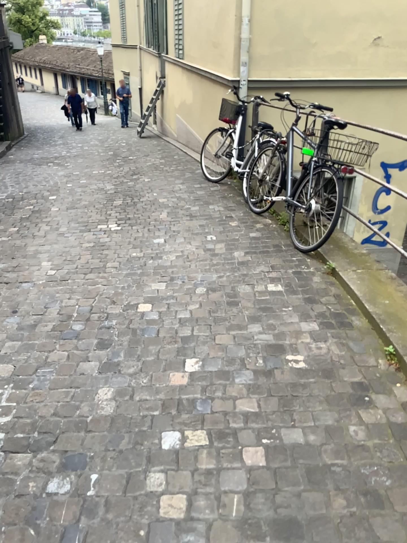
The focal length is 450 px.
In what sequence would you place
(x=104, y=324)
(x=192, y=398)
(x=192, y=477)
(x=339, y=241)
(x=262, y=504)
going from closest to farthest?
(x=262, y=504) < (x=192, y=477) < (x=192, y=398) < (x=104, y=324) < (x=339, y=241)

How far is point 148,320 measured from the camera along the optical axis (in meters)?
2.71

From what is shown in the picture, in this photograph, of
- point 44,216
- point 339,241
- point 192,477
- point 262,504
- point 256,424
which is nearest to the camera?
point 262,504

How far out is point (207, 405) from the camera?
2016 millimetres

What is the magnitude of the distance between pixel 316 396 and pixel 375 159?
6.52 ft

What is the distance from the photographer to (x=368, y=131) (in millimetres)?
3359

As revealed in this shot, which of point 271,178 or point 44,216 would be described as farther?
point 44,216

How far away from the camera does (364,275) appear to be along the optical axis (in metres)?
3.10

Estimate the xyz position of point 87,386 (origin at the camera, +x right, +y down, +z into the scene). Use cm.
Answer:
(-56, 58, 216)

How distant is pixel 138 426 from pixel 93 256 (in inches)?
80.9

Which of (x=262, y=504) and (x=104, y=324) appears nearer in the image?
(x=262, y=504)

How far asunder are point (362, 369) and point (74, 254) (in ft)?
8.22

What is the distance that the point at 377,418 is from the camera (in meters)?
1.91

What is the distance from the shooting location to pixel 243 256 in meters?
3.57

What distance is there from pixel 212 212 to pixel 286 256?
4.46 ft

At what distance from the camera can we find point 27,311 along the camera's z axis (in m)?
2.88

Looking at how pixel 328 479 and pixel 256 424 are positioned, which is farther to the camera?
pixel 256 424

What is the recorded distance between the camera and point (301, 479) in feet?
5.35

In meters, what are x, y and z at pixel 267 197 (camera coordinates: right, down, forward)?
(0.64, -0.67, 4.41)

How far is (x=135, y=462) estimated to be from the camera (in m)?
1.72

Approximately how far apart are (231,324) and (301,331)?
0.41 m

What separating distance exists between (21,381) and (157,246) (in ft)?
6.20

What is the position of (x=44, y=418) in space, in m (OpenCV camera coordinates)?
(-0.69, 0.67, 1.96)
